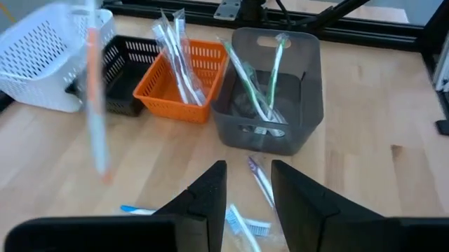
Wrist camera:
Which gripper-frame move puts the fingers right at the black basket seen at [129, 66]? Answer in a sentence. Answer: The move that takes the tool tip to the black basket seen at [129, 66], in its own frame, is 7.9 in left, 0.7 in up and 14.3 in forward.
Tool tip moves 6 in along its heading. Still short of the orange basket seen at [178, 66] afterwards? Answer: Yes.
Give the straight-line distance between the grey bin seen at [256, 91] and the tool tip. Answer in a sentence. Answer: From the end effector fingertips to the grey bin seen at [256, 91] it is 9.4 in.
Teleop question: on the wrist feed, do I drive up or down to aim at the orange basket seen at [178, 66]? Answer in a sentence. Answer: To face the orange basket seen at [178, 66] head-on, the arm should shift in its camera frame up.
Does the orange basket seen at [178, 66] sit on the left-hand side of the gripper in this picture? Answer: Yes.
